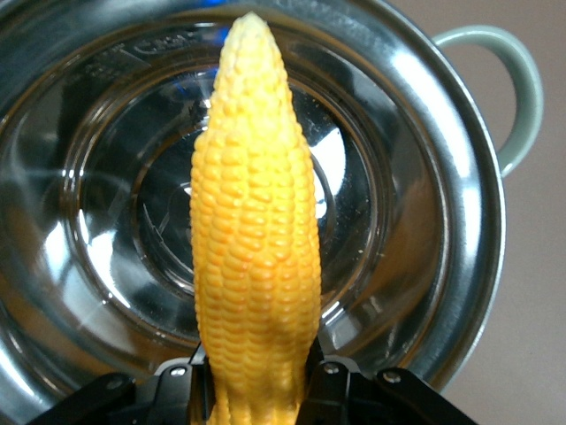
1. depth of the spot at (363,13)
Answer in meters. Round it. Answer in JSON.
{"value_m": 0.12}
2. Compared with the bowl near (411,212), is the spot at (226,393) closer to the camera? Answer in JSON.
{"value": true}
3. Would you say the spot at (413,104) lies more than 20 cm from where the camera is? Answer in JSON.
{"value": false}
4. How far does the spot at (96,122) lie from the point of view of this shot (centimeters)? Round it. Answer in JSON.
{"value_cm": 19}
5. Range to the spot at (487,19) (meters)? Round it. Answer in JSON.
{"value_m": 0.25}
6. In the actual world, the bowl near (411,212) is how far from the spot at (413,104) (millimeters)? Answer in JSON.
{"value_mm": 59}
